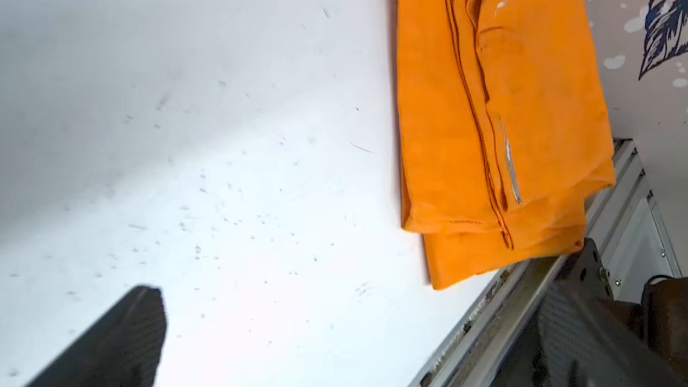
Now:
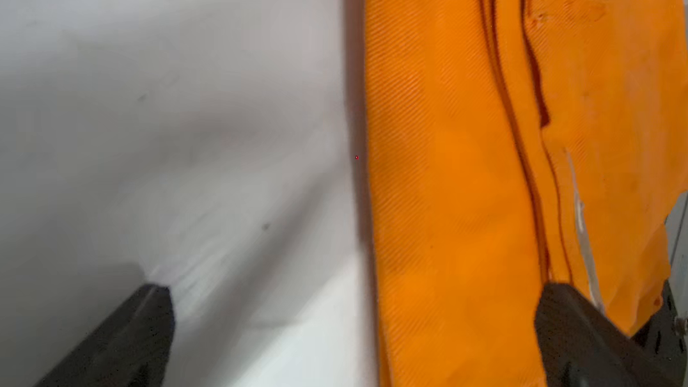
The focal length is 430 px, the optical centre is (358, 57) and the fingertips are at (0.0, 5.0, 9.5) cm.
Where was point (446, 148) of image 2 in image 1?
[433, 97]
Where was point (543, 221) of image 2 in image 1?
[485, 147]
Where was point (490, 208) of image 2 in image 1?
[455, 130]
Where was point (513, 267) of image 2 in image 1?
[469, 165]
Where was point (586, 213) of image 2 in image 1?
[512, 152]
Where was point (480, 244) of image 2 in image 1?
[451, 147]
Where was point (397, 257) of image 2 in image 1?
[410, 136]
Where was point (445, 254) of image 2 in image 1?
[433, 144]
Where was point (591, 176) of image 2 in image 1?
[516, 134]
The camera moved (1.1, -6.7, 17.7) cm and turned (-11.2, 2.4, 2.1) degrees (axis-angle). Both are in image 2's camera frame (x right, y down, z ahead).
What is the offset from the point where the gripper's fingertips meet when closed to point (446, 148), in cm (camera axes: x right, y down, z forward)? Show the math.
In image 1: (433, 97)
Lens distortion: small
Corrected for the turn = (433, 97) rotated by (11.2, -2.4, -2.1) degrees = (414, 10)
Disparity in y = 10 - 148 = -138 px
Pixels from centre = 10 - 57 = -47 px
Depth = (focal length * move down - pixels from centre * move ahead) / disparity = (430 * (-6.7) - (-47) * 17.7) / (-138) = (-2881 - (-831.9)) / (-138) = -2049.1 / (-138) = 14.8 cm
Right of the camera: about 3.0 cm
Down from the camera: about 3.0 cm
Offset = (right, down, depth) - fingertips = (3.0, 3.0, 14.8) - (0.0, 5.0, 9.5) = (3.0, -2.0, 5.3) cm
Between the fingers? no
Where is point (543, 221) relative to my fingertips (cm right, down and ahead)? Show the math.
In image 1: (485, 147)
Lens distortion: small
Corrected for the turn = (485, 147) rotated by (11.2, -2.4, -2.1) degrees = (465, 57)
Disparity in y = 57 - 221 = -164 px
Pixels from centre = 57 - 57 = 0 px
Depth = (focal length * move down - pixels from centre * move ahead) / disparity = (430 * (-6.7) - 0 * 17.7) / (-164) = (-2881 - 0) / (-164) = -2881 / (-164) = 17.6 cm
Right of the camera: about 7.6 cm
Down from the camera: about 6.3 cm
Offset = (right, down, depth) - fingertips = (7.6, 6.3, 17.6) - (0.0, 5.0, 9.5) = (7.6, 1.3, 8.1) cm
Between the fingers? no
